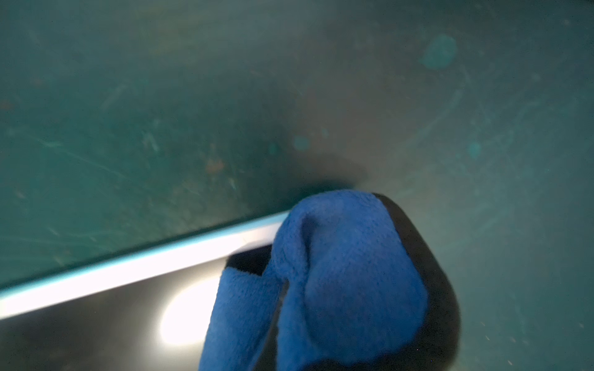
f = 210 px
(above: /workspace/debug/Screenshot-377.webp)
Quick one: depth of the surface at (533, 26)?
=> In this image, the depth of the surface at (533, 26) is roughly 118mm.
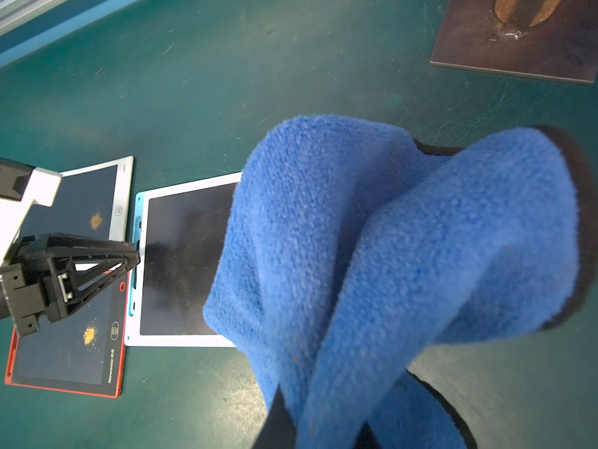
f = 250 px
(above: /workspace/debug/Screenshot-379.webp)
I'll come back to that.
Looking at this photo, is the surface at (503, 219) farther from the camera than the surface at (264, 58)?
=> Nope.
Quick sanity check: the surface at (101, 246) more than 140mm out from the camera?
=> Yep.
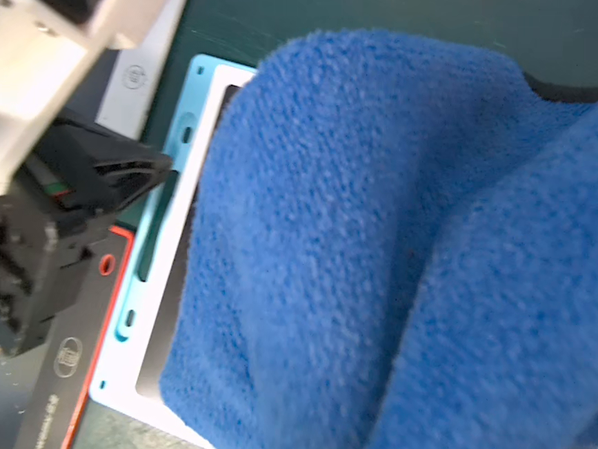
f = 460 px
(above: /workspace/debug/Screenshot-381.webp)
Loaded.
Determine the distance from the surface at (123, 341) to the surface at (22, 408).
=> Taking depth into account, the surface at (123, 341) and the surface at (22, 408) are 69mm apart.
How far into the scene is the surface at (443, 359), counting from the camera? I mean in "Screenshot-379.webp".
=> From the look of it, the surface at (443, 359) is 227mm from the camera.
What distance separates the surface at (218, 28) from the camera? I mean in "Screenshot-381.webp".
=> The surface at (218, 28) appears at a camera distance of 279mm.
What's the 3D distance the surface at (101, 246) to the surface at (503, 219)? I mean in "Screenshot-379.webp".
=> The surface at (101, 246) and the surface at (503, 219) sit about 361mm from each other.
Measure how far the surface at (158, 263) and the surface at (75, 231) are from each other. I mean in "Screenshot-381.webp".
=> The surface at (158, 263) and the surface at (75, 231) are 107mm apart.
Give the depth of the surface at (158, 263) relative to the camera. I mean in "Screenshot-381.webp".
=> The distance between the lens and the surface at (158, 263) is 273mm.
